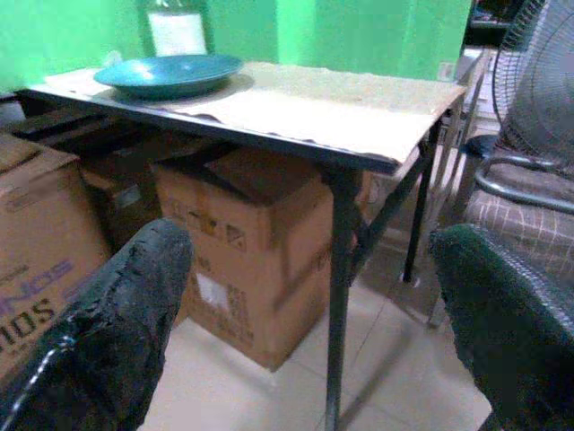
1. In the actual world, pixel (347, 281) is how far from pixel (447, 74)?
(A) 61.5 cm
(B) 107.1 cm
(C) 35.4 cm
C
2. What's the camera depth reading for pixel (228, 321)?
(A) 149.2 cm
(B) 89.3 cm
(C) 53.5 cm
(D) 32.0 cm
B
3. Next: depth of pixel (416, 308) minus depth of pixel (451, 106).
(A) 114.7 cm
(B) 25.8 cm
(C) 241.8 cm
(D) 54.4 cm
D
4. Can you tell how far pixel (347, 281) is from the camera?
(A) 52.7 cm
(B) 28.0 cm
A
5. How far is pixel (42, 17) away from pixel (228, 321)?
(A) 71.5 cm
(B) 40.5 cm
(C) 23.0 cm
A
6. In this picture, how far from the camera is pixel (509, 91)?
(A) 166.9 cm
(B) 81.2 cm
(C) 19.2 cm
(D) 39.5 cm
B
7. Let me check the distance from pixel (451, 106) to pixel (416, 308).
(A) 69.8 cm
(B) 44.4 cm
A
